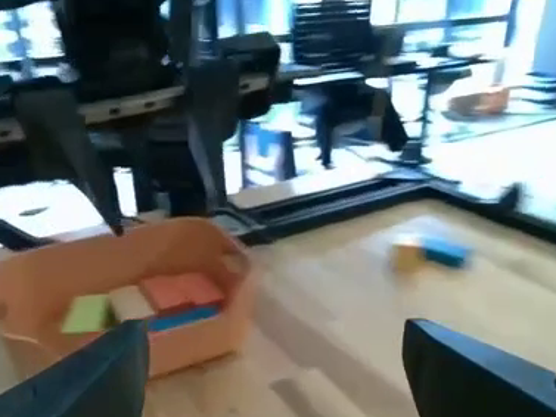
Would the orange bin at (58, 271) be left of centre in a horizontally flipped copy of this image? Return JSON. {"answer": "no"}
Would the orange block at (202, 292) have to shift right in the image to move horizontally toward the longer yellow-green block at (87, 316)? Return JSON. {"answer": "no"}
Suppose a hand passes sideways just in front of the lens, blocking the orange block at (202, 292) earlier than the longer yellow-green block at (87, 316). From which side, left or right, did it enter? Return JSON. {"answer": "right"}
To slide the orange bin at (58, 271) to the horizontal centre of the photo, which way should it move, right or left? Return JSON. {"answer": "right"}
